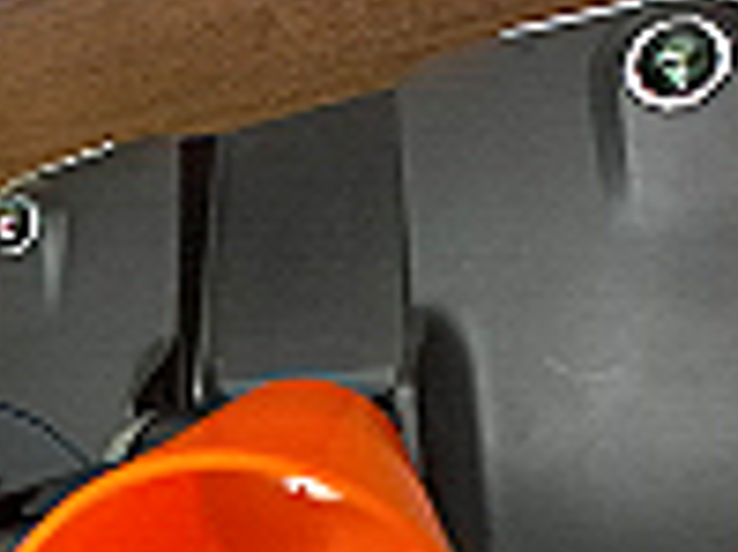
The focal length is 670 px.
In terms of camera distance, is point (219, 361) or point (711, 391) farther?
point (219, 361)

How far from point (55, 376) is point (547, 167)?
1.400ft

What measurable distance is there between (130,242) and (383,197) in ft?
0.715

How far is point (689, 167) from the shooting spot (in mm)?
409

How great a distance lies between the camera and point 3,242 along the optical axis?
0.599m

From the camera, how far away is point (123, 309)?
0.544m

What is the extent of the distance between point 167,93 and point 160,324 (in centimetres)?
30.0

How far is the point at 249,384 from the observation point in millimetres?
513

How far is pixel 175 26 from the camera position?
0.734 meters

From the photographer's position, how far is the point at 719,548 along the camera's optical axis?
1.175ft

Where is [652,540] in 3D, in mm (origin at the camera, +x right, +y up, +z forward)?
(154, -145, 371)

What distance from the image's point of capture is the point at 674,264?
0.402m

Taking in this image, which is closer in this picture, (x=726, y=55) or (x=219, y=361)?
(x=726, y=55)

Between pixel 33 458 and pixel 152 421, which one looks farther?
pixel 33 458

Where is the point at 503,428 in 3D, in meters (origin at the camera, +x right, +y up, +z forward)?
(0.081, -0.093, 0.408)

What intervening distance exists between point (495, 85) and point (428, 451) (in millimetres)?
248

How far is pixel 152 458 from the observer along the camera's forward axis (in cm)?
12.5
